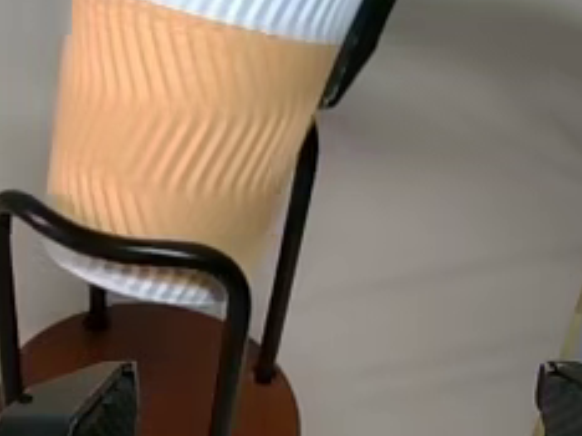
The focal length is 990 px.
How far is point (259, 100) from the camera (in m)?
0.234
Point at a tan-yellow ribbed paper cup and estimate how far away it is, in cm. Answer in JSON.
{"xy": [212, 21], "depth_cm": 22.1}
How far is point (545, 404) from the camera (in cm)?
10.6
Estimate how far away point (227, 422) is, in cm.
27.0
